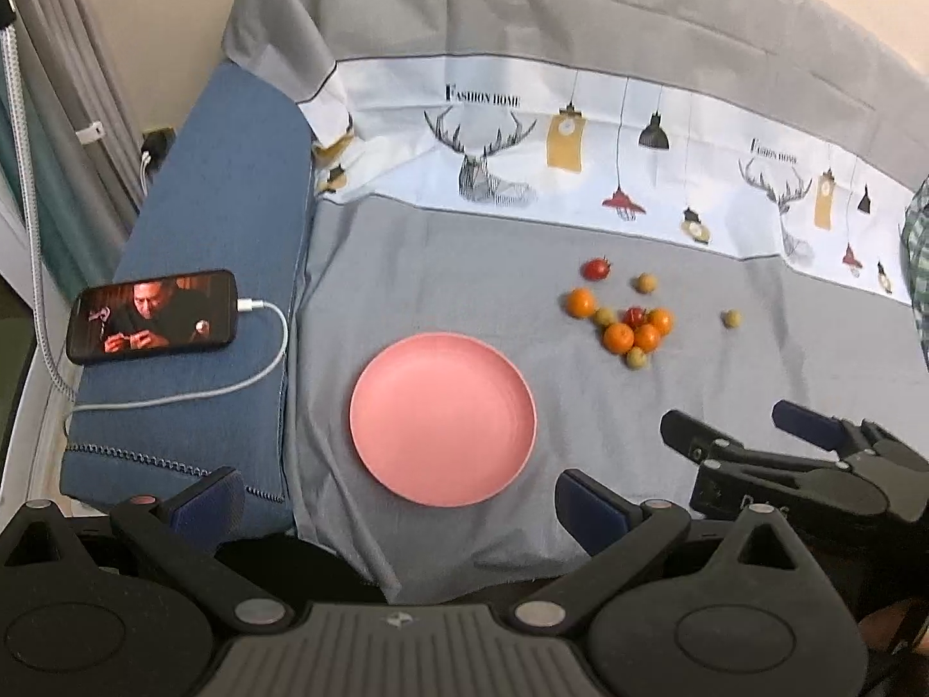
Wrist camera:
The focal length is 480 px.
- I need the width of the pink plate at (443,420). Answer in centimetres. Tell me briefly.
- From the image, the width of the pink plate at (443,420) is estimated at 20.2cm.
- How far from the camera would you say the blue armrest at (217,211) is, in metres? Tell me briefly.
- The blue armrest at (217,211) sits 0.461m from the camera.
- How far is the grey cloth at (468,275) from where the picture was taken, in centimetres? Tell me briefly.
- The grey cloth at (468,275) lies at roughly 61.9cm from the camera.
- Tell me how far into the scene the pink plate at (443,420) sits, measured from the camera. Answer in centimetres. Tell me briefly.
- The camera sees the pink plate at (443,420) at a depth of 51.5cm.
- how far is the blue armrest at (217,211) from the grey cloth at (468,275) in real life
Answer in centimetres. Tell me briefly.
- Between the grey cloth at (468,275) and the blue armrest at (217,211), the distance is 32.5cm.
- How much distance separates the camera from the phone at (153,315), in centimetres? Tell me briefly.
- In this image, the depth of the phone at (153,315) is roughly 37.3cm.
